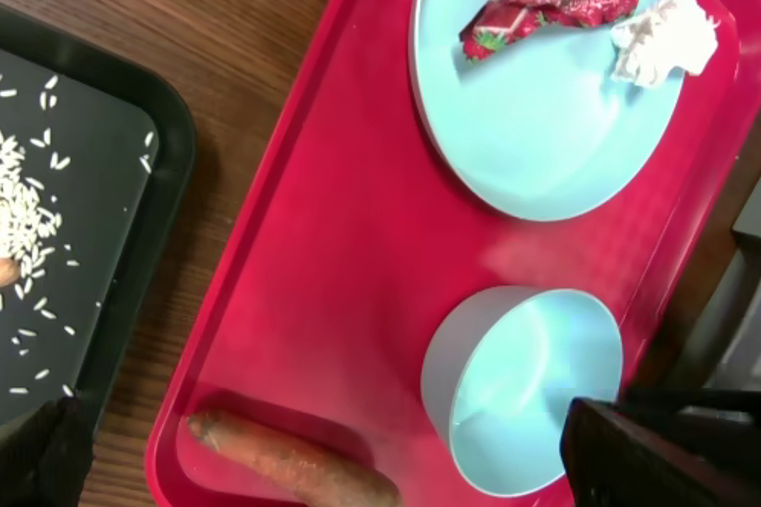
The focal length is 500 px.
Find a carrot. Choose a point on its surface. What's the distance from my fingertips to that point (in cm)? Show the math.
Where the fingertips would meet: at (321, 424), depth: about 9.5 cm
Carrot: at (294, 461), depth: about 24.0 cm
Ahead = object depth - fingertip depth = 24.0 - 9.5 = 14.5 cm
Right of the fingertips: about -1.5 cm
Down from the fingertips: about 7.0 cm
Total distance = sqrt(ahead^2 + right^2 + down^2) = sqrt(14.5^2 + (-1.5)^2 + 7.0^2) = 16.2 cm
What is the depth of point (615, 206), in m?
0.321
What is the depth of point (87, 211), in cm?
20.1
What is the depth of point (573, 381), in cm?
30.2
